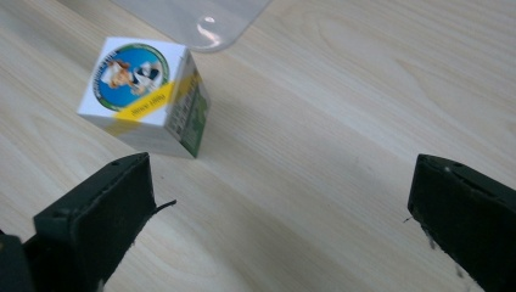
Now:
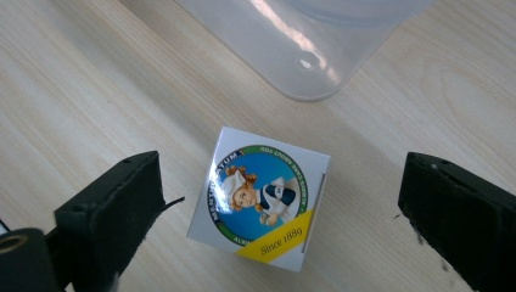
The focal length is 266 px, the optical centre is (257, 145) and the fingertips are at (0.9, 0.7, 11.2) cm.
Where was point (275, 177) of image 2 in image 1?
[142, 61]
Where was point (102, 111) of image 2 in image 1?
[41, 80]
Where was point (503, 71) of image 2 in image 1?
[363, 13]
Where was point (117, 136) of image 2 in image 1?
[59, 103]
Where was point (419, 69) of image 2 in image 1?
[298, 19]
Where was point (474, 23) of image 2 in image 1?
out of view
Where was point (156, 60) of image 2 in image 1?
[87, 38]
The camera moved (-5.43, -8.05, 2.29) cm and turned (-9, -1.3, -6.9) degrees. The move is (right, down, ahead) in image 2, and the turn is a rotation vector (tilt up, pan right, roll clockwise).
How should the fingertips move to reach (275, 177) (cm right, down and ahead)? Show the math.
Same point in image 1: (142, 61)
Lens distortion: small
With the camera's turn undone = (142, 61) rotated by (9, 1.3, 6.9) degrees = (156, -1)
Disparity in y = -1 - 177 = -178 px
Pixels from centre = -1 - 145 = -146 px
Depth = (focal length · move down - pixels from centre · move ahead) / disparity = (266 · (-8.05) - (-146) · 2.29) / (-178) = (-2141.3 - (-334.34)) / (-178) = -1806.96 / (-178) = 10.2 cm
Right of the camera = (x - centre x) · depth / focal length = (275 - 257) · 10.2 / 266 = 0.7 cm
Down from the camera = (y - centre y) · depth / focal length = (177 - 145) · 10.2 / 266 = 1.2 cm
Offset = (right, down, depth) - fingertips = (0.7, 1.2, 10.2) - (0.9, 0.7, 11.2) = (-0.2, 0.5, -1.0) cm
Between the fingers? yes
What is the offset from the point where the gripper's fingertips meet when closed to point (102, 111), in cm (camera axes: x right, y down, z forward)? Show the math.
Same point in image 1: (41, 80)
Lens distortion: small
With the camera's turn undone = (41, 80) rotated by (9, 1.3, 6.9) degrees = (50, 8)
Disparity in y = 8 - 111 = -103 px
Pixels from centre = 8 - 145 = -137 px
Depth = (focal length · move down - pixels from centre · move ahead) / disparity = (266 · (-8.05) - (-137) · 2.29) / (-103) = (-2141.3 - (-313.73)) / (-103) = -1827.57 / (-103) = 17.7 cm
Right of the camera = (x - centre x) · depth / focal length = (102 - 257) · 17.7 / 266 = -10.3 cm
Down from the camera = (y - centre y) · depth / focal length = (111 - 145) · 17.7 / 266 = -2.3 cm
Offset = (right, down, depth) - fingertips = (-10.3, -2.3, 17.7) - (0.9, 0.7, 11.2) = (-11.2, -3.0, 6.5) cm
Between the fingers? no
